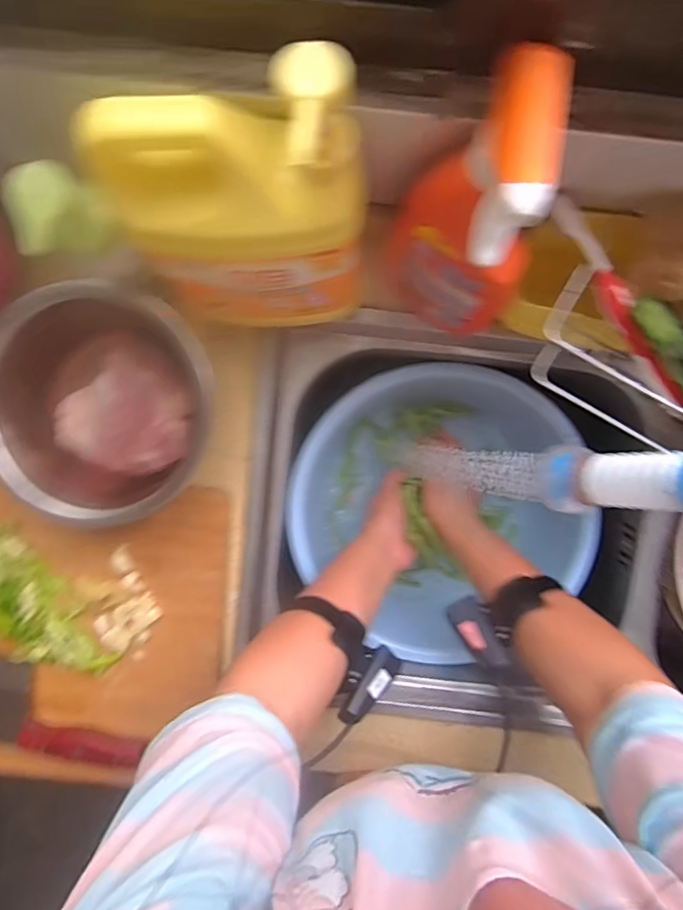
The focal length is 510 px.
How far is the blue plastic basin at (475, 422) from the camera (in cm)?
58.8
